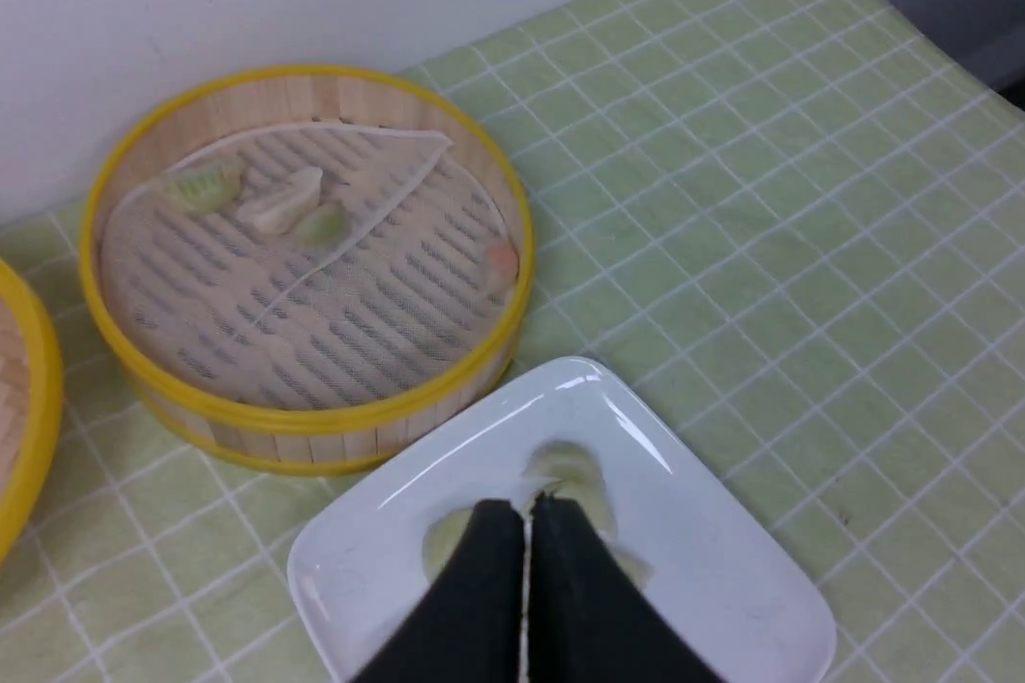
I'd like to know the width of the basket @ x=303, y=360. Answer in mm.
258 millimetres

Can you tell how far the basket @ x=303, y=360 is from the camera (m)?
0.517 metres

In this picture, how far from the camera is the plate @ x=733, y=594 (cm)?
49.8 centimetres

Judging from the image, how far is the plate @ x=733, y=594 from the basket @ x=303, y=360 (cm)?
28.3 centimetres

